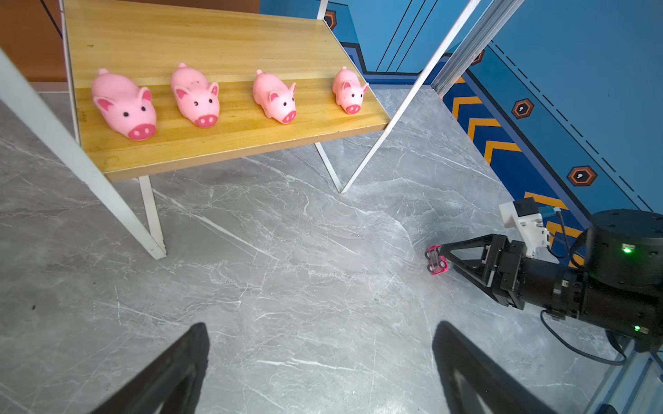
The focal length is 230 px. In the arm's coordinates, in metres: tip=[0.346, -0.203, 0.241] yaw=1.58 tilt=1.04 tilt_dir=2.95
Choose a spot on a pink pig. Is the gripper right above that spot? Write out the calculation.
Pink pig: at (123, 101)
Where the gripper would land: (261, 348)
Offset right in the image: about -0.129 m
Offset up in the image: about 0.134 m
Image right, in the arm's axes = (cos(yaw), sin(yaw)) = (cos(1.58), sin(1.58)) = (-0.009, 1.000)
Image up, in the arm's axes = (-sin(yaw), cos(yaw)) = (-1.000, -0.009)
Move = offset right * image right + offset up * image up = -0.129 * (-0.009, 1.000) + 0.134 * (-1.000, -0.009) = (-0.133, -0.130) m
New position = tip + move = (0.346, -0.203) + (-0.133, -0.130) = (0.213, -0.333) m
Distance to move = sqrt((-0.133)^2 + (-0.130)^2) = 0.186 m
Lined up (within 0.02 m)? 0.186 >= 0.02, so no
